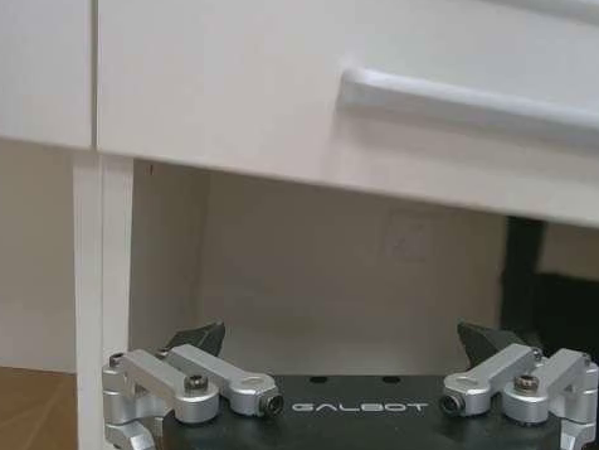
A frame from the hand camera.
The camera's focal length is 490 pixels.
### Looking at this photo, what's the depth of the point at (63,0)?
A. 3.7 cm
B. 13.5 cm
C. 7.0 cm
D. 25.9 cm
D.

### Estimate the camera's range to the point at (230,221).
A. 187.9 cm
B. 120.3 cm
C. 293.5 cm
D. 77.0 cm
D.

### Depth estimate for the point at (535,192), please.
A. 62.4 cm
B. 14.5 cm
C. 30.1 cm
C.

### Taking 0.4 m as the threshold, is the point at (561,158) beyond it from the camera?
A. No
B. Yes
A.

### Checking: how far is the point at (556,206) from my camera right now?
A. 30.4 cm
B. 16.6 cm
A.

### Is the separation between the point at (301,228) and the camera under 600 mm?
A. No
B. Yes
A.

